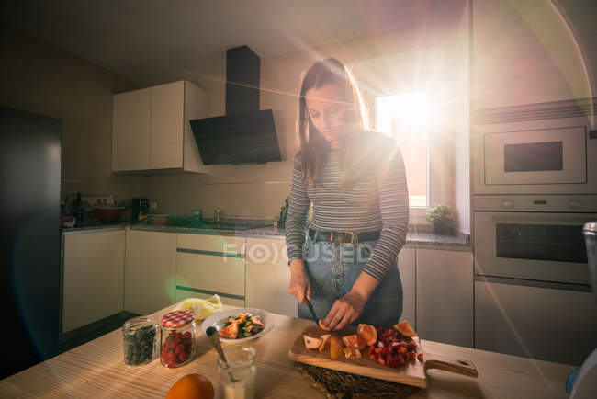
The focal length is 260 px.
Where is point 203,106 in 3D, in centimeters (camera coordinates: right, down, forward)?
(-107, -105, 289)

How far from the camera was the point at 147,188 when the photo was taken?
10.9 ft

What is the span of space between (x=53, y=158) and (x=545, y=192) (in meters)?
3.12

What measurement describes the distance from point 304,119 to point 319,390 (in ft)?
2.90

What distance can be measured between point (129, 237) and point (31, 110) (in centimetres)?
141

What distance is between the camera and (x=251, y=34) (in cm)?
238

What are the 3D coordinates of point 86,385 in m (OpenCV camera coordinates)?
(-0.43, 0.37, 0.52)

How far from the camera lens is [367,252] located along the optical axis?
2.93 ft

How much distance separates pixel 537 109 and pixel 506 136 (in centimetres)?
19

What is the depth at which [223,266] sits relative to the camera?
2.12 m

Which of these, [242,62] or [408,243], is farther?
[242,62]

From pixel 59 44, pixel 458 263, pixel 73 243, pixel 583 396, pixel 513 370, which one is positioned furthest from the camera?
pixel 59 44

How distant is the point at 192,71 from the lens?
3023mm

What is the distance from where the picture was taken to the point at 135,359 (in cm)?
59

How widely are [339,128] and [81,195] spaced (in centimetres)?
292

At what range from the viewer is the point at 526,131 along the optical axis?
56.6 inches

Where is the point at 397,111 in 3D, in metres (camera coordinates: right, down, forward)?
(0.90, -0.80, 2.34)

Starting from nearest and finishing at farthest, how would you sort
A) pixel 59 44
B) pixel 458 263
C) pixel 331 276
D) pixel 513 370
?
pixel 513 370 → pixel 331 276 → pixel 458 263 → pixel 59 44

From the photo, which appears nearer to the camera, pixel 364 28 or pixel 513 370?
pixel 513 370

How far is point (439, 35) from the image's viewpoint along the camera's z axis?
2188 mm

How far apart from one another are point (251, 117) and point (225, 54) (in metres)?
0.86

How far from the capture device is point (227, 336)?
0.69 meters

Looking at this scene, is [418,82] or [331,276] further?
[418,82]
